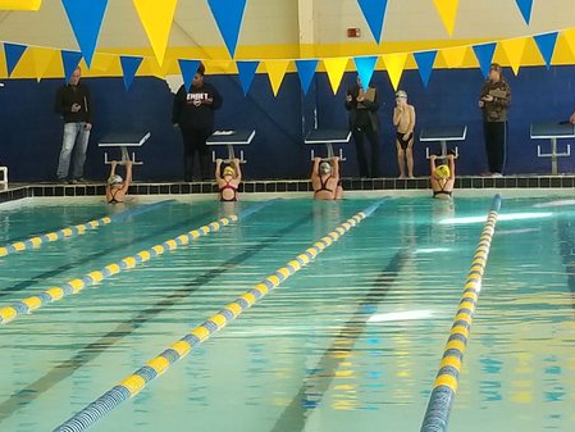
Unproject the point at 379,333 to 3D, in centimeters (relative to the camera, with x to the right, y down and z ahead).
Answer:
(43, 54, 698)

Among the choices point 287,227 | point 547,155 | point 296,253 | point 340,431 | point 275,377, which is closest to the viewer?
point 340,431

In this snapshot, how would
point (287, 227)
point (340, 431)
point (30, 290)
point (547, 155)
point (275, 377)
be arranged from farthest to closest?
point (547, 155) > point (287, 227) > point (30, 290) > point (275, 377) > point (340, 431)

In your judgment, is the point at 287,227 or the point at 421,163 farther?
the point at 421,163

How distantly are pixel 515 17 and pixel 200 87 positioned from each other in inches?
149

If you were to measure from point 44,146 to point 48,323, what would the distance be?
11269 millimetres

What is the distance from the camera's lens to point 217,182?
1681cm

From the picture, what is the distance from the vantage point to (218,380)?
19.5ft

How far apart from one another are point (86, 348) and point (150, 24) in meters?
1.88

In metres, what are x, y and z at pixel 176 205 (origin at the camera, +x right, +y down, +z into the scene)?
(-1.17, -0.11, 15.92)

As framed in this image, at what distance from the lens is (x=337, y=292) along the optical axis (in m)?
8.45

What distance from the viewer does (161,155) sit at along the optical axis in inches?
726

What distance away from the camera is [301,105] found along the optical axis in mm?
18140

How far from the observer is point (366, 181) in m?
16.9

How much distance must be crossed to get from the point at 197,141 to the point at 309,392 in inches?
463

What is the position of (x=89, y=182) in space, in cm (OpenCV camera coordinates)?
(-232, -39, 1771)

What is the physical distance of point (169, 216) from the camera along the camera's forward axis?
1449cm

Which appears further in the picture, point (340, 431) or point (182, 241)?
point (182, 241)

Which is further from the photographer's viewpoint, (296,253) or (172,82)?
(172,82)

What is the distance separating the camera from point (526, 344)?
6556mm

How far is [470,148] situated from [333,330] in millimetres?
11026

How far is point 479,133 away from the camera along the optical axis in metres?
17.9

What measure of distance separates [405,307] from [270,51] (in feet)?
34.3
